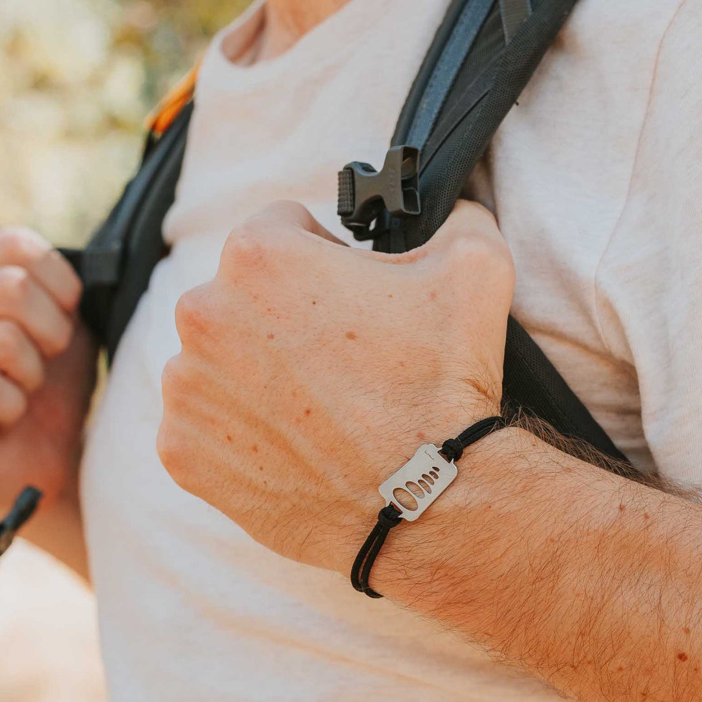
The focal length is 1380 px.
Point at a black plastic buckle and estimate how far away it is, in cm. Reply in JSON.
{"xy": [379, 193], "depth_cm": 43.5}
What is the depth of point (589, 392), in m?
0.444
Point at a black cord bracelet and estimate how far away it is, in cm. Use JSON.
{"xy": [416, 490], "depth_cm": 40.6}
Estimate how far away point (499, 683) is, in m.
0.449
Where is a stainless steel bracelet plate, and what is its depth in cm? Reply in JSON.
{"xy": [418, 481], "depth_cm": 40.2}
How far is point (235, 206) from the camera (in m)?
0.546
